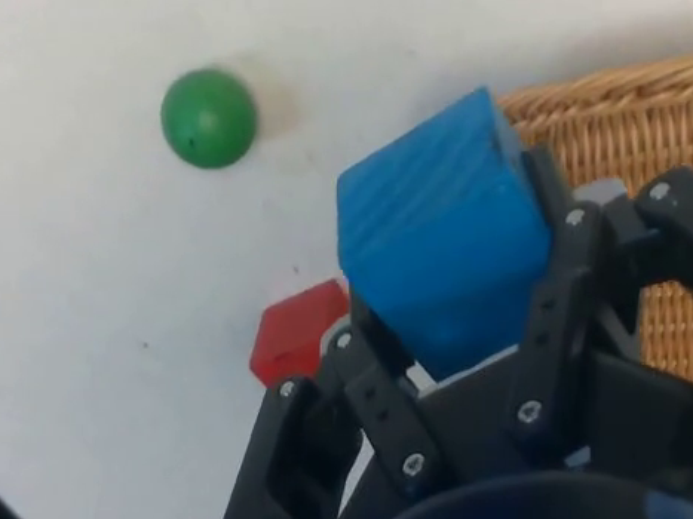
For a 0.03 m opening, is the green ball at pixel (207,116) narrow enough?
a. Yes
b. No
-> b
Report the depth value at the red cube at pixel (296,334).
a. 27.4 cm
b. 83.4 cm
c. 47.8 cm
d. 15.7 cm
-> c
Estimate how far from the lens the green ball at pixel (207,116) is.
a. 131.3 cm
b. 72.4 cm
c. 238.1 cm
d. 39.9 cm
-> d
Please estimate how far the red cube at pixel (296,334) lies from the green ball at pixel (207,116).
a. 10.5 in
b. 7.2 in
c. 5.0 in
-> c
